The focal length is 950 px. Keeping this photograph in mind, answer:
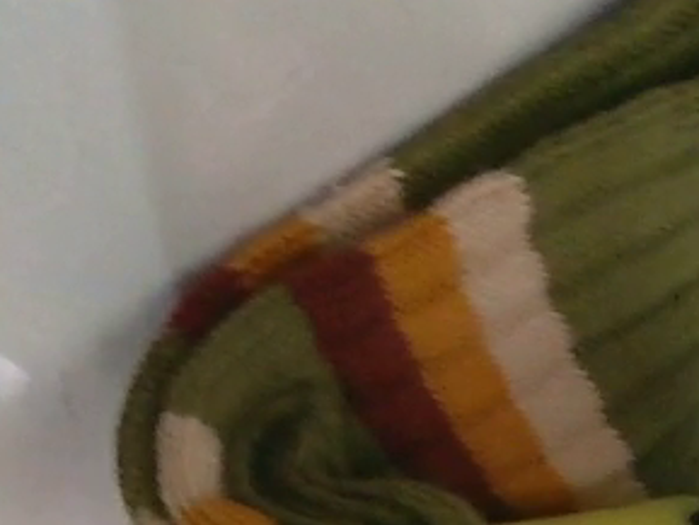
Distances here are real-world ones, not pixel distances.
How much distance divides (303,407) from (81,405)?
25 mm

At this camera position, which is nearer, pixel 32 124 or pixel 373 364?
pixel 32 124

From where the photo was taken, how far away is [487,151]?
0.107 meters

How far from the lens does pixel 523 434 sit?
0.125 meters

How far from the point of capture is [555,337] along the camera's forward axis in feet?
0.393

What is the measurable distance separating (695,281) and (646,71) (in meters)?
0.030

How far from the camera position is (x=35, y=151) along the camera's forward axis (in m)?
0.085

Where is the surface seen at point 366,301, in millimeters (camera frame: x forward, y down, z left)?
(104, 4, -2)

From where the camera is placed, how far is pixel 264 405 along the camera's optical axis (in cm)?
10.4

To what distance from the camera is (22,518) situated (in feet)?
0.356

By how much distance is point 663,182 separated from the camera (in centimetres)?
11.5

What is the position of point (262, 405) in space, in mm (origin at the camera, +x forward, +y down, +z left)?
(103, 16, 10)

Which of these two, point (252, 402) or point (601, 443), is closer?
point (252, 402)

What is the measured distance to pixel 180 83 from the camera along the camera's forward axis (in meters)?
0.089

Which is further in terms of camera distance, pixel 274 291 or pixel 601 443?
pixel 601 443

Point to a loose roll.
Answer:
[337, 499]

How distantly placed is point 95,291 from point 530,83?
5.2cm

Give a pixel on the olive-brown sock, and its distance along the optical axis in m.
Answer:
[627,233], 0.117 m
